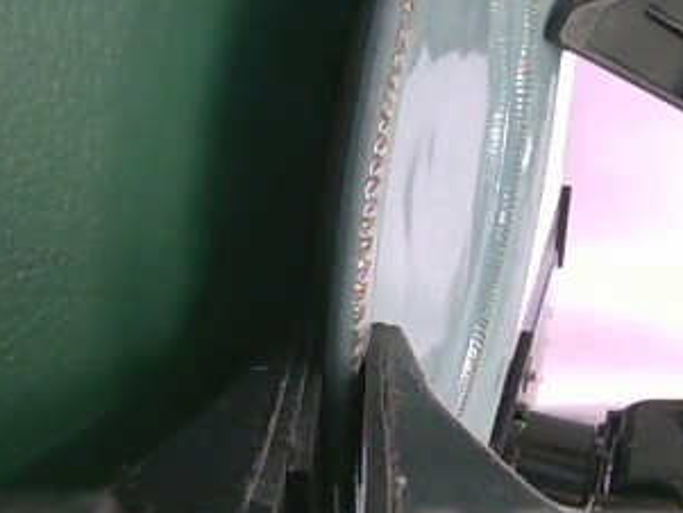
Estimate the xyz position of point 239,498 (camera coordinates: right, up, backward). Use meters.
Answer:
(-0.008, -0.020, -0.075)

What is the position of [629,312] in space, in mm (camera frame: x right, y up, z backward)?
(295, -57, -895)

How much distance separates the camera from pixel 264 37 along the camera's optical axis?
0.432ft

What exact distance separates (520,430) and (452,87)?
0.458 m

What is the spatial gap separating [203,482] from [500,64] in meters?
0.196

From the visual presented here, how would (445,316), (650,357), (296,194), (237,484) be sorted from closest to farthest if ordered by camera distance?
(237,484) → (296,194) → (445,316) → (650,357)

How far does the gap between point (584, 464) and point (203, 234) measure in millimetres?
534

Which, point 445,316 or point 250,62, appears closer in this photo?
point 250,62

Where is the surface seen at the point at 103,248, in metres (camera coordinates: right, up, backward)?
(-0.027, 0.001, -0.101)

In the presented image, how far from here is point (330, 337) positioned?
118 mm

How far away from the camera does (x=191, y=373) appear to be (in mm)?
129

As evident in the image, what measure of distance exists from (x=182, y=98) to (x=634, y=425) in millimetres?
551

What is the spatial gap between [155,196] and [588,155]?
0.749 meters

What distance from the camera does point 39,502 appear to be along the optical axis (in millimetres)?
34

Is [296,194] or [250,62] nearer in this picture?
[250,62]

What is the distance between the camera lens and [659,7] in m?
0.301

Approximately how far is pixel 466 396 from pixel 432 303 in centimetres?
5.4

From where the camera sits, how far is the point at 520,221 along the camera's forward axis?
0.292 m

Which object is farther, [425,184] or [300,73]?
[425,184]

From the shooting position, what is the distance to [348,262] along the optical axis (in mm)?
113

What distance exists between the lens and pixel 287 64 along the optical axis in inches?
5.57

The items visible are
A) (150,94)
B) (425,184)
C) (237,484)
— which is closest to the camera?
(237,484)

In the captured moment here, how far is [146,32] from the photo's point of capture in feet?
0.329
